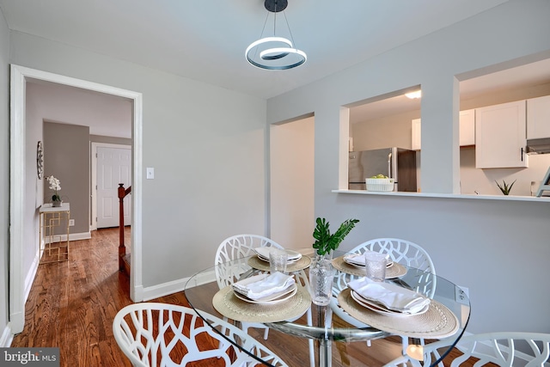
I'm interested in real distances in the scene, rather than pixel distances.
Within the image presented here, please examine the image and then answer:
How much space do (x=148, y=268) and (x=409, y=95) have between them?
3.49 meters

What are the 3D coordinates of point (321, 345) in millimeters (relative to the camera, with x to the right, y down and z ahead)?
(193, 667, 1049)

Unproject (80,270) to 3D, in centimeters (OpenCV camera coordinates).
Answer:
(-259, 116, 338)

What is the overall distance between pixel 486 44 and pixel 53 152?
6463 mm

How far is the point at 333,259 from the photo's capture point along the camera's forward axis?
1.61 metres

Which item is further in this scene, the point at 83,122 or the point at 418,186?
the point at 83,122

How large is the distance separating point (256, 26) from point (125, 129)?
4.77 meters

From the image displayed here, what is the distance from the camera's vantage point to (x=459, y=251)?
5.92 feet

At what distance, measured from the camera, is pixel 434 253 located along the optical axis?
192 centimetres

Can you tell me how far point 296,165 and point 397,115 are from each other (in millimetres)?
1826

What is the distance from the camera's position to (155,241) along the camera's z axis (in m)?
2.59

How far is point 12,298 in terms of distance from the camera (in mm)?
1901

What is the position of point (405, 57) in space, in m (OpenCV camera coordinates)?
(1.07, -1.04, 2.08)

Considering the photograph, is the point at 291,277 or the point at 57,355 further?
the point at 57,355

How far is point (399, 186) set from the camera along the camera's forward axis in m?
3.41

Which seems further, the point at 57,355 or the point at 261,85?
the point at 261,85

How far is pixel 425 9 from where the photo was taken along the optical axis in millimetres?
1665

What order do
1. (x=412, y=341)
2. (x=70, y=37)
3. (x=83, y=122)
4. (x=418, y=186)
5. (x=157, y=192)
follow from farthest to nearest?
(x=83, y=122), (x=418, y=186), (x=157, y=192), (x=70, y=37), (x=412, y=341)

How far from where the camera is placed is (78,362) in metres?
1.65

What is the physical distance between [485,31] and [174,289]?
11.3 feet

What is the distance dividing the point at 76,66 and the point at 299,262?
244 cm

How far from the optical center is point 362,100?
241cm

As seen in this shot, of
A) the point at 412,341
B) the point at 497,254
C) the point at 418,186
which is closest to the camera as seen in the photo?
the point at 412,341
